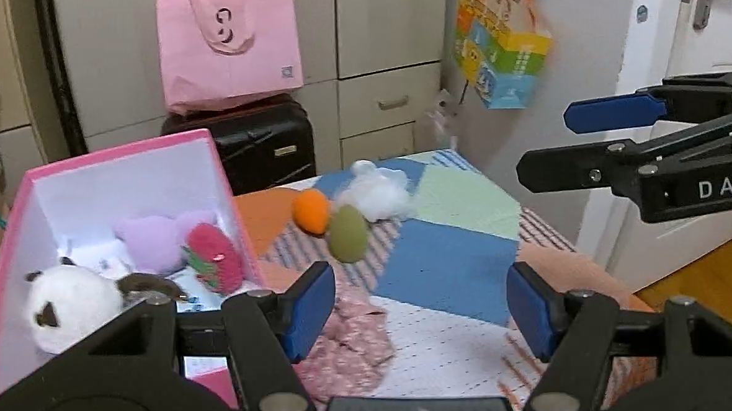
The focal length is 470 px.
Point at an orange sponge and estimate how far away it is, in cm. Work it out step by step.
Location: (312, 209)
Edge pixels: (305, 231), (317, 190)
Size in pixels = √((317 - 305)² + (231 - 190)²) = 43 px
Physical size ≈ 4.5 cm
Distance from the camera = focal length · physical size / size in pixels = 470 · 4.5 / 43 = 49.2 cm
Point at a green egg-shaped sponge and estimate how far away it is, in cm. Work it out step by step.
Location: (347, 229)
Edge pixels: (348, 205), (348, 262)
Size in pixels = 262 - 205 = 57 px
Physical size ≈ 5.5 cm
Distance from the camera = focal length · physical size / size in pixels = 470 · 5.5 / 57 = 45.4 cm
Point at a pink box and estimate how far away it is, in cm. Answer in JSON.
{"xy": [67, 204], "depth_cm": 37.3}
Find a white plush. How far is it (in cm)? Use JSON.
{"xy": [85, 299], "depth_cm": 27.8}
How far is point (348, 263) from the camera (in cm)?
43.9
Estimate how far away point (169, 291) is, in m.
0.340
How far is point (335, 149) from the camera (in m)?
1.359
